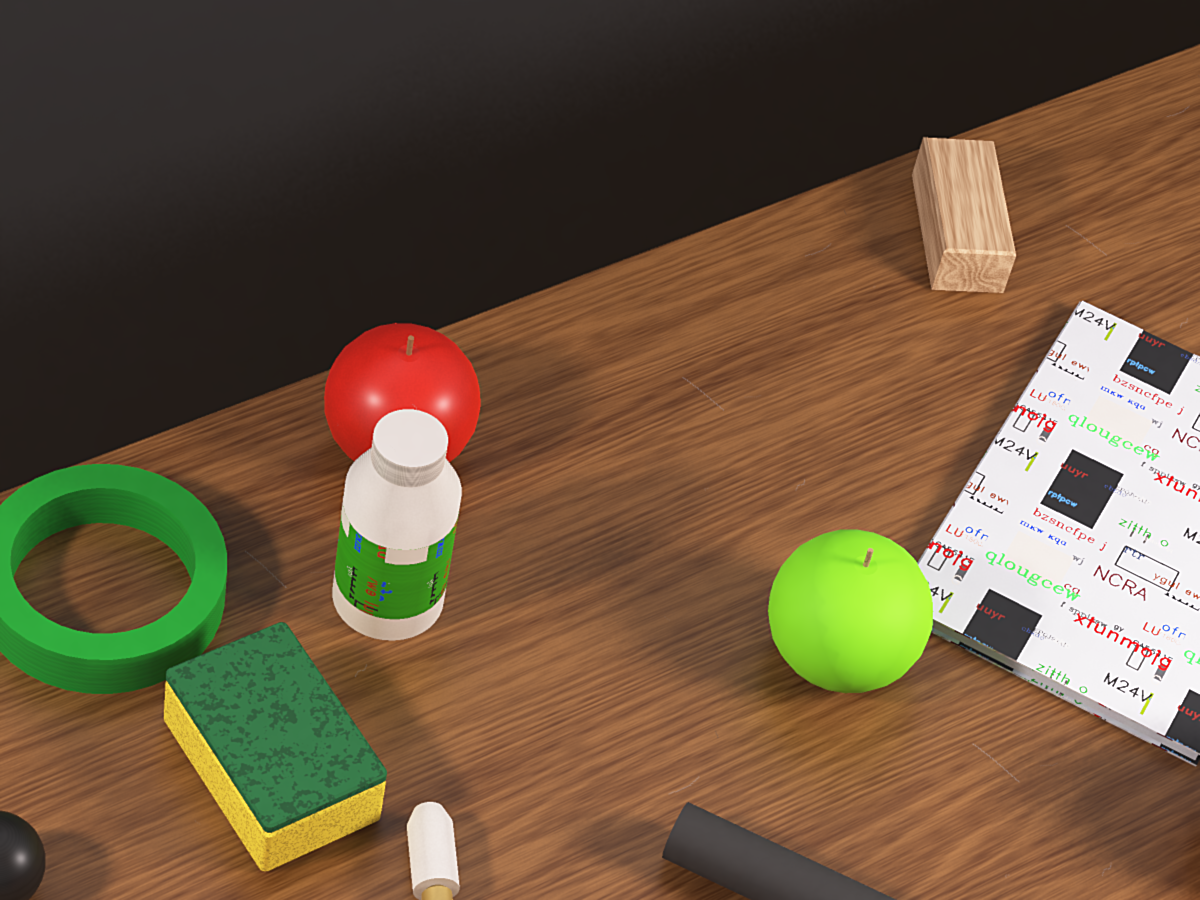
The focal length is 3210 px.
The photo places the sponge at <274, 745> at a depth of 1.27 meters.
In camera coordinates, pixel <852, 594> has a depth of 1.32 meters.
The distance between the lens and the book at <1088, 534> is 1.43 meters.
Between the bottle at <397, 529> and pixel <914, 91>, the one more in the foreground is the bottle at <397, 529>.
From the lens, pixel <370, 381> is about 1.37 meters away.
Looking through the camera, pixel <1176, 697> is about 1.38 meters away.
